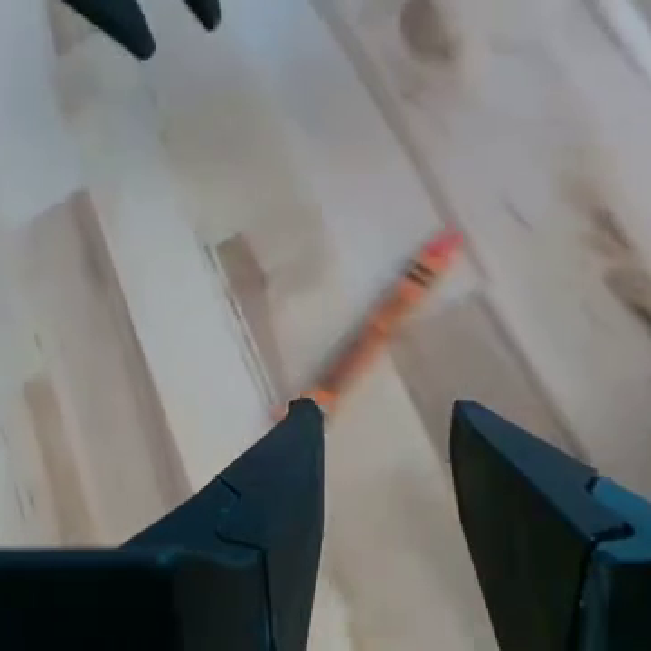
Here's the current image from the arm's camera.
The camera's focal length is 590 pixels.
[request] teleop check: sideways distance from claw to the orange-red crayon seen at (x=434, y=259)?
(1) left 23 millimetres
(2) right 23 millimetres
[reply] 2
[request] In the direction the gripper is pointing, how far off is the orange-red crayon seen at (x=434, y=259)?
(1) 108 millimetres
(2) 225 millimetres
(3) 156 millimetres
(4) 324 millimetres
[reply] 1
